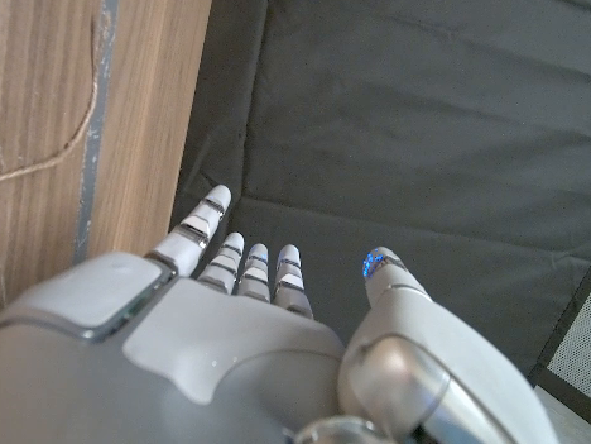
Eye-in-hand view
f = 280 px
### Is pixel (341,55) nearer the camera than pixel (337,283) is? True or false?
true

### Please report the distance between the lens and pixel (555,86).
52 centimeters

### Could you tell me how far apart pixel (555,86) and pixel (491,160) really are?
14 centimeters

